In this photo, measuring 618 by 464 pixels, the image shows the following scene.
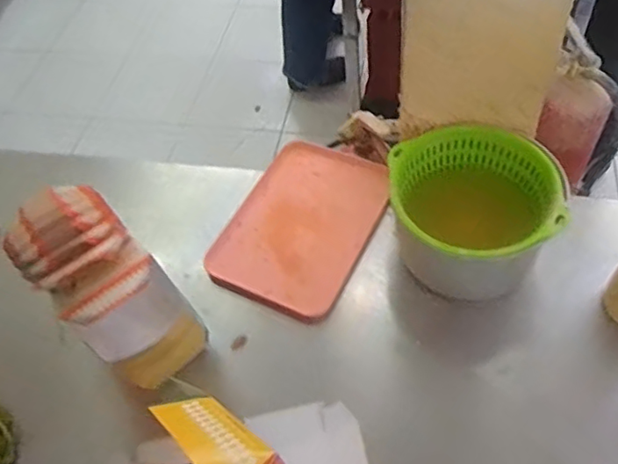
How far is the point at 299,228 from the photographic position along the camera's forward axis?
96.1 cm

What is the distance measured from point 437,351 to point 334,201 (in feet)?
0.982

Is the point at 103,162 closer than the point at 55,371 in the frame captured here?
No

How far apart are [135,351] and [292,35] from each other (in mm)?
1892

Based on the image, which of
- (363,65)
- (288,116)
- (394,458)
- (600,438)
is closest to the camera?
(600,438)

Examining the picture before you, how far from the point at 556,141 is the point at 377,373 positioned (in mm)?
488

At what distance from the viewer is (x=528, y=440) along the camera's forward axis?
759mm

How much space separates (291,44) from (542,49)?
68.60 inches

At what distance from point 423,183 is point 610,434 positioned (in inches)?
16.36

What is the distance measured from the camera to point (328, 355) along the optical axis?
0.873m

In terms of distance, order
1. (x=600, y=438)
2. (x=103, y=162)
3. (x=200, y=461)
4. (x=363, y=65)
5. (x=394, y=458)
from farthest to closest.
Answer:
(x=363, y=65) > (x=103, y=162) > (x=394, y=458) > (x=600, y=438) > (x=200, y=461)

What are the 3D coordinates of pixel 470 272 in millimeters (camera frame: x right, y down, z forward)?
(232, 58, 827)

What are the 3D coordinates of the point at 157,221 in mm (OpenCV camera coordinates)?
(-270, -18, 1051)

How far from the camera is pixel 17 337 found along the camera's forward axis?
900 mm

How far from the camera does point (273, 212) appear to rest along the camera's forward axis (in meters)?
0.989

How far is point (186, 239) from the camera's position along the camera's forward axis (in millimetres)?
1027

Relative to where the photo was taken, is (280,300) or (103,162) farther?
(103,162)

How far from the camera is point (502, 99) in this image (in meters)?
0.818

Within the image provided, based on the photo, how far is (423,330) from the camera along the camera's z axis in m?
0.846

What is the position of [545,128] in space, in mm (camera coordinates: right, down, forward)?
(395, -172, 954)

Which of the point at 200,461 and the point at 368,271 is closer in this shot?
the point at 200,461

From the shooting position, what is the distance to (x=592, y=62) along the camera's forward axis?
89.0cm

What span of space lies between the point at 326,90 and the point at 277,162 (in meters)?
1.422
